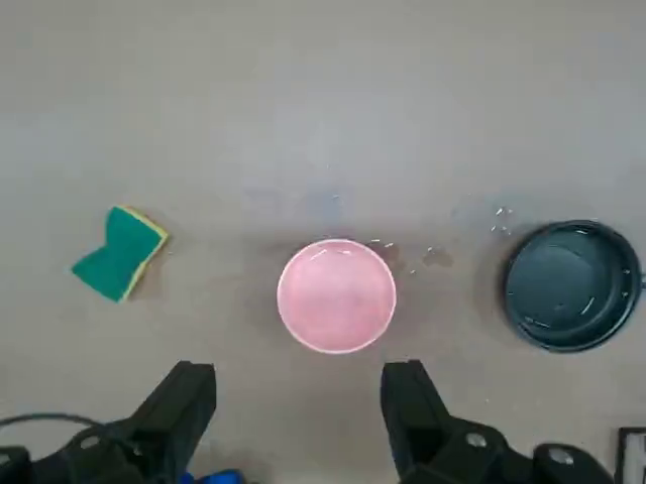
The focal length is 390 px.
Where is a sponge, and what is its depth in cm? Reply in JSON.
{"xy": [119, 253], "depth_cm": 48.2}
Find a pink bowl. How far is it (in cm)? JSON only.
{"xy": [335, 294], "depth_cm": 48.6}
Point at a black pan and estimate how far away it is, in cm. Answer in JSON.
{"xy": [572, 285], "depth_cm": 48.9}
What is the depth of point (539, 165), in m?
0.469
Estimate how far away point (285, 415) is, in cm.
52.5
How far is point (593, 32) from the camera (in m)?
0.445
